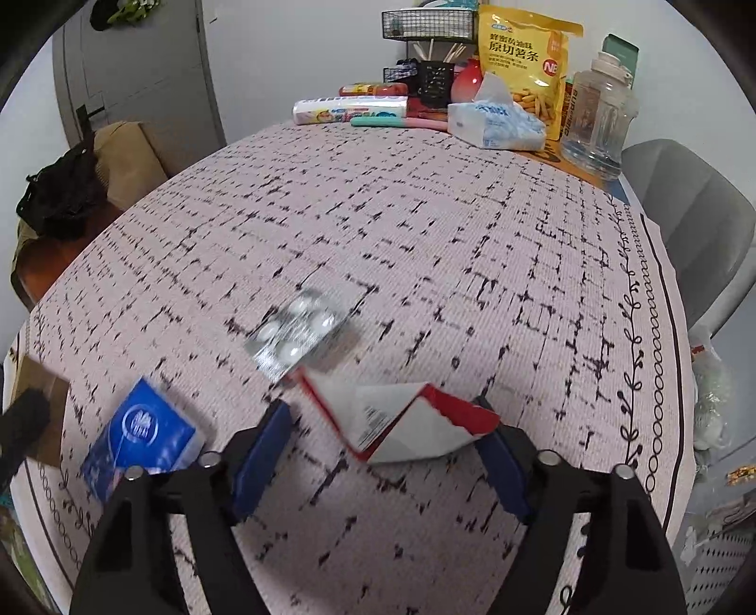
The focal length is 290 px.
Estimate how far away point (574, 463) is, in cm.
10.3
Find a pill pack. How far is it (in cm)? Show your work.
Pixel: (289, 334)
Edges: (256, 363), (330, 298)
Size in pixels = sqrt((330 - 256)^2 + (363 - 298)^2) = 98 px
True size ≈ 4.2 cm
Distance = focal length * true size / size in pixels = 290 * 4.2 / 98 = 12.4 cm
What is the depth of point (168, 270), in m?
0.19
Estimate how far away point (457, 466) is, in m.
0.11
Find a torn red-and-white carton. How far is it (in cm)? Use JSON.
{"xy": [384, 424], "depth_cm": 9.9}
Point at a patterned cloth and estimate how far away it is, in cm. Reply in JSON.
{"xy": [494, 274], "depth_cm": 17.6}
